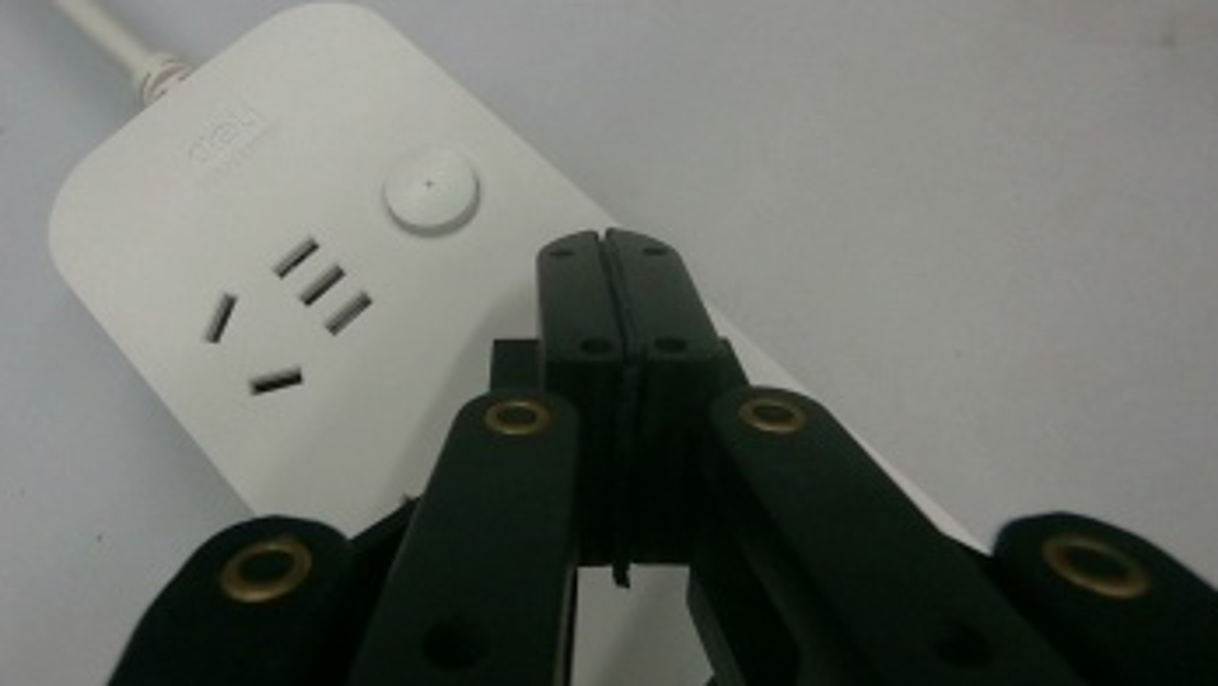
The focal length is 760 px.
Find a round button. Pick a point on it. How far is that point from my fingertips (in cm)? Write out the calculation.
Where the fingertips would meet: pixel (617, 349), depth ≈ 11.2 cm
Round button: pixel (432, 180), depth ≈ 11.8 cm
Ahead = object depth − fingertip depth = 11.8 − 11.2 = 0.6 cm
Right of the fingertips ≈ -2.8 cm
Down from the fingertips ≈ -2.6 cm
Distance = √(ahead² + right² + down²) = √(0.6² + (-2.8)² + (-2.6)²) = 3.9 cm
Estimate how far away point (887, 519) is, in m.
0.061
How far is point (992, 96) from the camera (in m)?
0.157
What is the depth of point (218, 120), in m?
0.125
